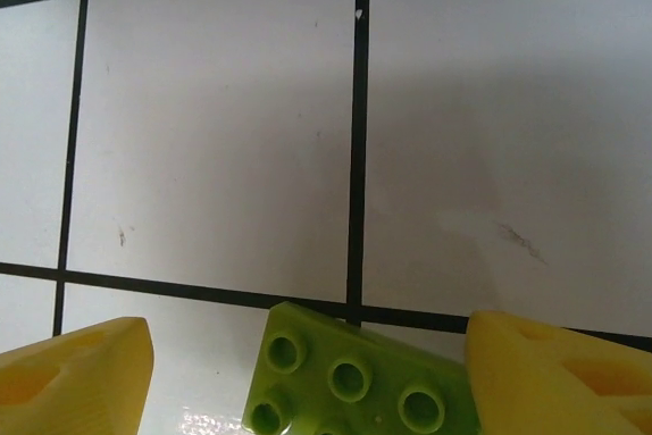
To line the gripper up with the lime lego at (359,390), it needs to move 12 millimetres to the right.
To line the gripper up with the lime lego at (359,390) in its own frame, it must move 14 millimetres down.
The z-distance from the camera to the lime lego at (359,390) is 98 millimetres.
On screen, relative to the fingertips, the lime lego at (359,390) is lower.
